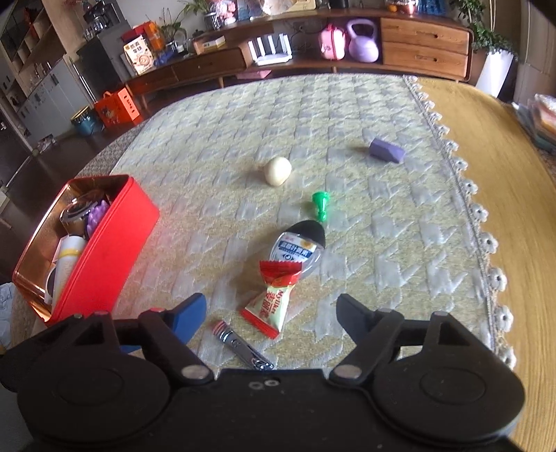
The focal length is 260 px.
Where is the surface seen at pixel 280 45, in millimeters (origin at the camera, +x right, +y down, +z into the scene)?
(51, -1248, 1346)

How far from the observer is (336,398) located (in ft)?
0.156

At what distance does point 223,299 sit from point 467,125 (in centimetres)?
38.2

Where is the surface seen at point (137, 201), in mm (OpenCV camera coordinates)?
(-145, -39, 249)

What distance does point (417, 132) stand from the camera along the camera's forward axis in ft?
0.884

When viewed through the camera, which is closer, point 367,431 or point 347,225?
point 367,431

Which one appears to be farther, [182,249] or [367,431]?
[182,249]

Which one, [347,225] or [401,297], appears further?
[347,225]

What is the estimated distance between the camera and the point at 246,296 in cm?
20.3

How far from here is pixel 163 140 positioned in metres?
0.396

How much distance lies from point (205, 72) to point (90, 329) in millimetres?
1875

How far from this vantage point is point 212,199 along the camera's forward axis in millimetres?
278

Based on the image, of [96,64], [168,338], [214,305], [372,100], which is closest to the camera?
[168,338]

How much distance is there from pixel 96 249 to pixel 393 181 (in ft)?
0.973

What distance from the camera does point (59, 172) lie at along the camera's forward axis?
1873 millimetres

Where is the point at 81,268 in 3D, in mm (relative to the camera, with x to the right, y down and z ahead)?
(-175, 29, 190)

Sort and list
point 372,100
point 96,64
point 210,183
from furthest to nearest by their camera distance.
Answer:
1. point 96,64
2. point 372,100
3. point 210,183

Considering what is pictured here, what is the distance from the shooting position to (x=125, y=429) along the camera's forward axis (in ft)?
0.109

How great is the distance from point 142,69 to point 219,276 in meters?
2.231

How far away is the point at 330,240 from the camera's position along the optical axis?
8.46 inches

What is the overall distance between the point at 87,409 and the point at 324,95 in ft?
1.419

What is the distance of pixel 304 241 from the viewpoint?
0.201 metres

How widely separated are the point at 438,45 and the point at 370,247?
143.3 centimetres
